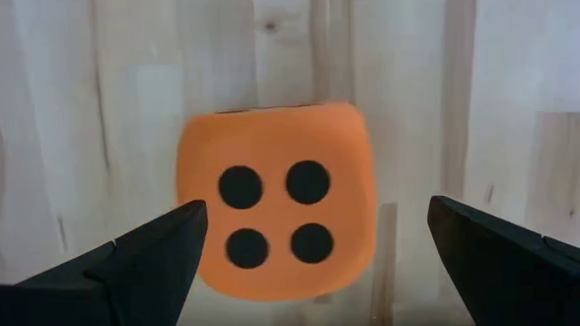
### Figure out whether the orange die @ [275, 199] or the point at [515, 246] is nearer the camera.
The point at [515, 246], by the look of it.

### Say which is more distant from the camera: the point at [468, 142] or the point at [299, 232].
My answer is the point at [468, 142].

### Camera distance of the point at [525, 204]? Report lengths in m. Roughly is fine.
It's 0.21 m away.

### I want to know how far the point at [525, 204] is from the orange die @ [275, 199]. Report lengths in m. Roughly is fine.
Roughly 0.18 m.

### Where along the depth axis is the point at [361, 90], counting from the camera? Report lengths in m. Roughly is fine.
Approximately 0.19 m.

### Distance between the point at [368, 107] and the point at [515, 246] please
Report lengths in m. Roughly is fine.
Roughly 0.14 m.

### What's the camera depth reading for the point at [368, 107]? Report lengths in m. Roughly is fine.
0.20 m or so.

